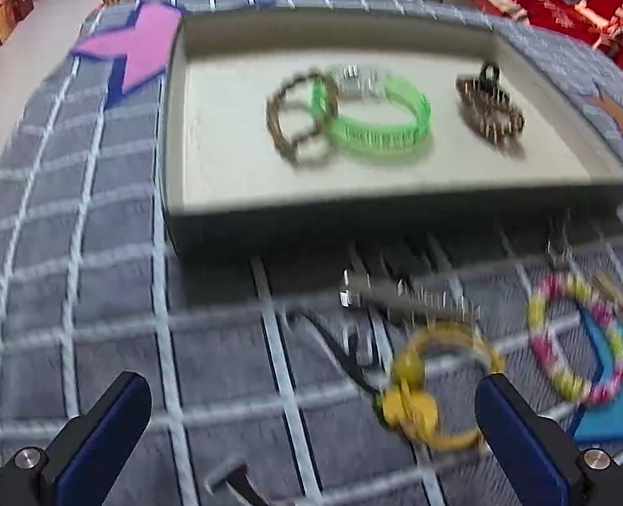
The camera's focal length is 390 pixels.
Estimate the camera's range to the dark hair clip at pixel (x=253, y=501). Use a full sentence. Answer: Relative to the camera, the dark hair clip at pixel (x=253, y=501) sits at a depth of 11 cm.
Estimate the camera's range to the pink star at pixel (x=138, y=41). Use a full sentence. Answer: Relative to the camera, the pink star at pixel (x=138, y=41) sits at a depth of 29 cm.
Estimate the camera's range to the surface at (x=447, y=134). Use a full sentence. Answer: Relative to the camera, the surface at (x=447, y=134) sits at a depth of 24 cm.
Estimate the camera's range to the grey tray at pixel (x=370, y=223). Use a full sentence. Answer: Relative to the camera, the grey tray at pixel (x=370, y=223) sits at a depth of 17 cm.
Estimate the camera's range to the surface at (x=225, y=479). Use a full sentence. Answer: Relative to the camera, the surface at (x=225, y=479) sits at a depth of 12 cm.
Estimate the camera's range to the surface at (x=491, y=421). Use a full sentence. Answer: Relative to the camera, the surface at (x=491, y=421) sits at a depth of 9 cm.
